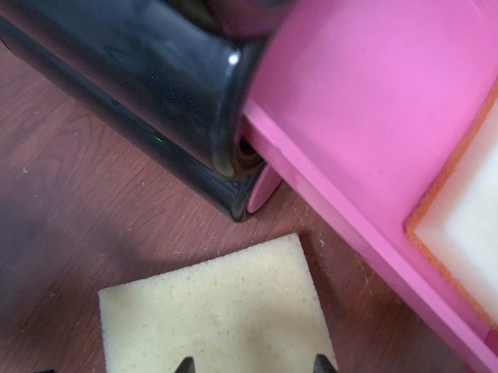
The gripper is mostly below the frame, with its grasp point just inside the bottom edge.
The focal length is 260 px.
* **the pale yellow sponge at 231,311 ahead of fingertips along the gripper's pointing direction:** 4.2 cm
* **the pale yellow sponge at 231,311 horizontal side vs hand:** left
